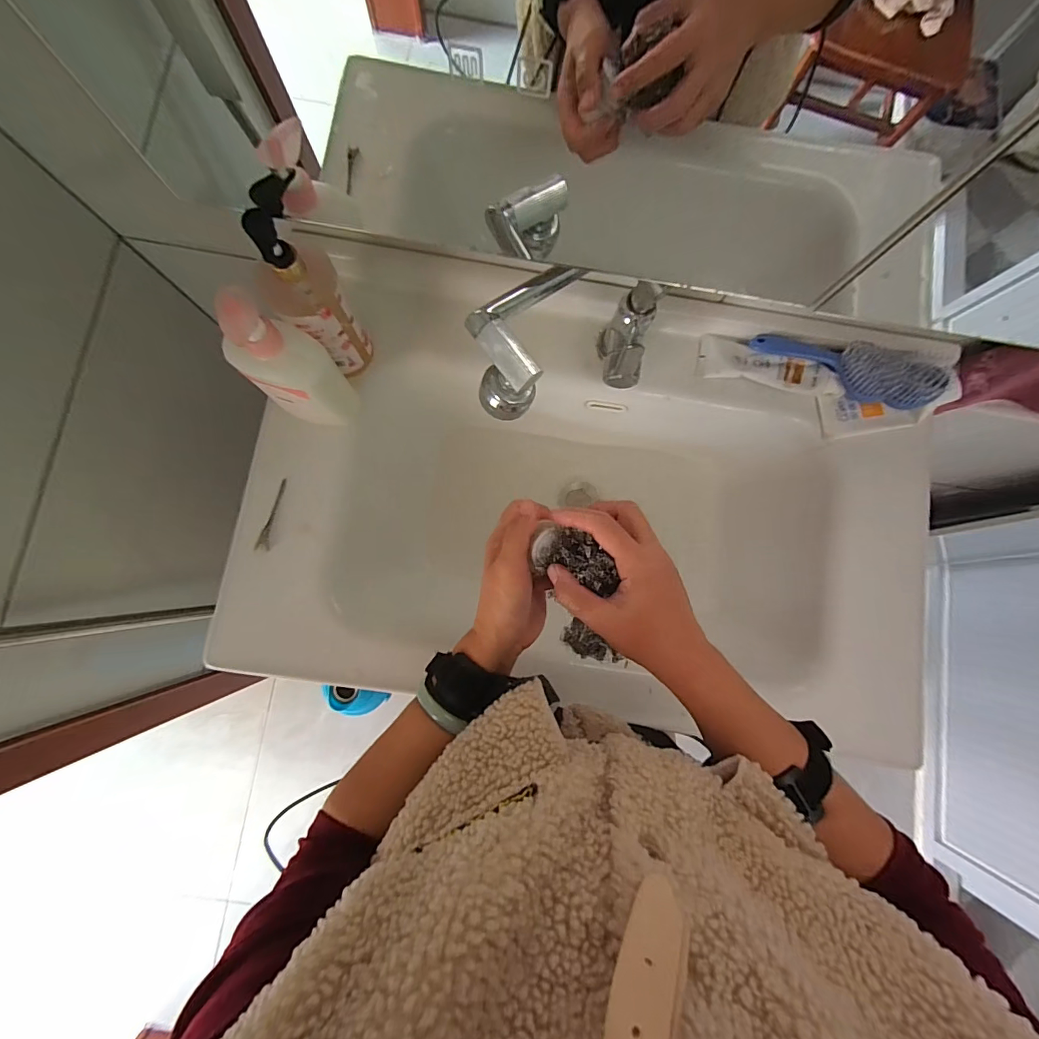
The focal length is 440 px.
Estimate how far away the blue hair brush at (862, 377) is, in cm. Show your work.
Edges: (747, 344), (951, 384)
Physical span across the line of sight ≈ 24.4 cm
Apparent span = sqrt((951 - 747)^2 + (384 - 344)^2) = 208 px
Depth = focal length * physical span / apparent span = 440 * 24.4 / 208 = 51.6 cm
